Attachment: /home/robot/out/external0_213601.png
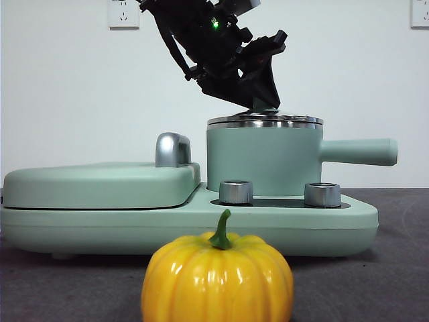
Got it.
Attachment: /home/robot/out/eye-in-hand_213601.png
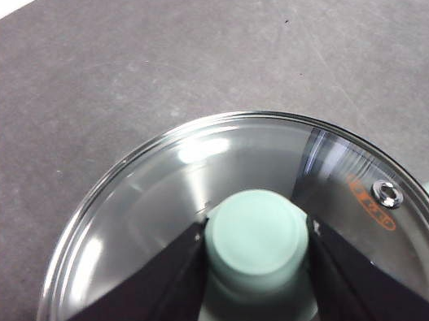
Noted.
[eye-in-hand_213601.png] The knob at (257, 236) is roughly 0.029 m across.
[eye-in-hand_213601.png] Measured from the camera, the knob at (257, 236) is 0.106 m away.
